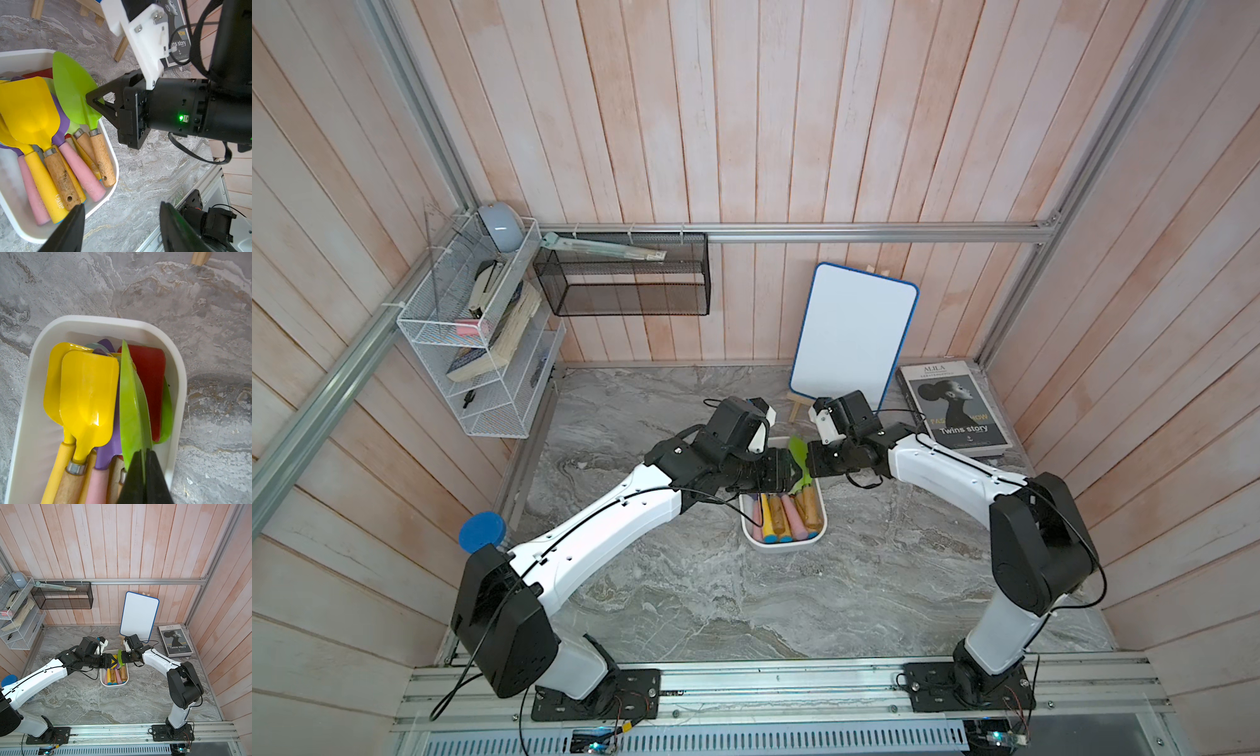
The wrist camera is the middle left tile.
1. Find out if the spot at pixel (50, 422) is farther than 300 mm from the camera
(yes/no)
No.
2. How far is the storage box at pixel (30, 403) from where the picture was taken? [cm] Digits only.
18
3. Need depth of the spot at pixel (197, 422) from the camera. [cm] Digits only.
16
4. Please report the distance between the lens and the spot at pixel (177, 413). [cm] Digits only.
11
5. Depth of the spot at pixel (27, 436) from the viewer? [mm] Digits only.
184
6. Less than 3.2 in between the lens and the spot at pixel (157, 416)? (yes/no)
No.
